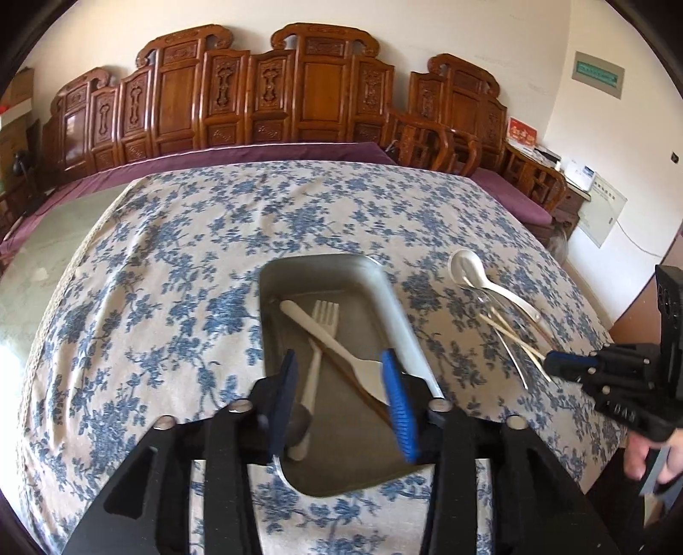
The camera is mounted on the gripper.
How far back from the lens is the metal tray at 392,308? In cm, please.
I'd say 24 centimeters.
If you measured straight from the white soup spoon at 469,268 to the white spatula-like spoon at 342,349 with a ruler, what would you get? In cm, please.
It's about 23 centimeters.
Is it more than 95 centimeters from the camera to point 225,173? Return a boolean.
False
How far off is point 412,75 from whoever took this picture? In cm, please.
Roughly 99 centimeters from the viewpoint.
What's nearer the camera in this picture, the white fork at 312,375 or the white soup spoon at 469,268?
It's the white fork.
